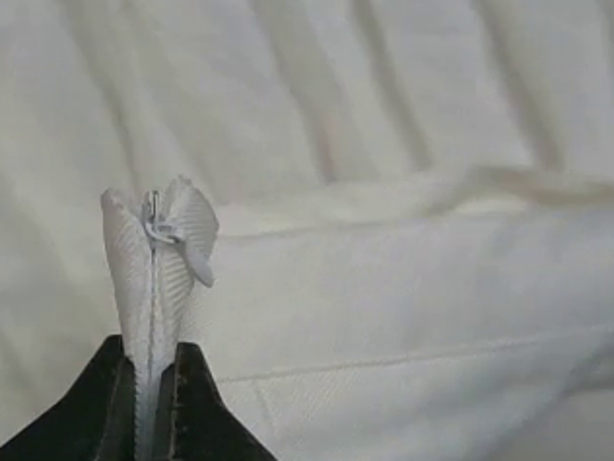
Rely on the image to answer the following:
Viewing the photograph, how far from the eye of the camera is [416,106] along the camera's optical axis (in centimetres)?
54.6

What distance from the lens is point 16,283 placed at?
39.8cm

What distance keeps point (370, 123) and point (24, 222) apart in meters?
0.243

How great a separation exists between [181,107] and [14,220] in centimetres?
13.5

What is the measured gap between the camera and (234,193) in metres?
0.479

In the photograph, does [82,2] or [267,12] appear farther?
[267,12]

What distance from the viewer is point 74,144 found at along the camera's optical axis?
0.451 meters

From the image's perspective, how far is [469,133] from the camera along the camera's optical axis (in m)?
0.558

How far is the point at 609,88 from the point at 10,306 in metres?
0.464

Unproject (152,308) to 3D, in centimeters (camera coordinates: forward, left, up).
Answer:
(13.3, 2.7, -1.4)

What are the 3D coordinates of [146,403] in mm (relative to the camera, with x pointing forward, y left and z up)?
(125, 27, -29)

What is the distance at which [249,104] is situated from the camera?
50.7 centimetres

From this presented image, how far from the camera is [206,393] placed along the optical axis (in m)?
0.111

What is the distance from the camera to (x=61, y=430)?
91mm

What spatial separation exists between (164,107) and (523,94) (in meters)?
0.270

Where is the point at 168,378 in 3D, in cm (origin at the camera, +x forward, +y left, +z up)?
(11.8, 2.2, -2.3)

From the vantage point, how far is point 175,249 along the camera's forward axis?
0.452 feet

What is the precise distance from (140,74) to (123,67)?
13 mm

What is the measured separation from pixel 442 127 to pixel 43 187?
274mm

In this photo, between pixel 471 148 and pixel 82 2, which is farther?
pixel 471 148
